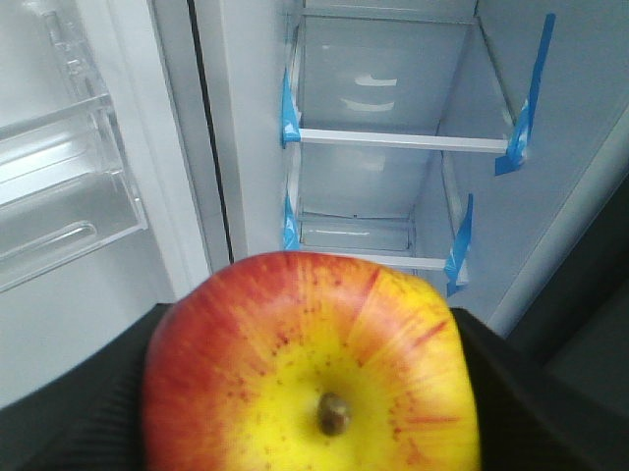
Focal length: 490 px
pixel x=532, y=129 to pixel x=354, y=426 dist (inches): 22.3
pixel x=561, y=41 to pixel x=394, y=43 dist (inches): 14.9
pixel x=411, y=361 to pixel x=487, y=414 dist (inches): 0.5
lens-to-pixel x=532, y=129 distance (inches): 22.7
pixel x=528, y=258 depth (inches): 22.4
farther one between pixel x=354, y=426 and pixel x=394, y=43: pixel x=394, y=43
front-most of pixel x=487, y=414, pixel x=561, y=41: pixel x=487, y=414
pixel x=411, y=361 observed depth (inches): 3.2
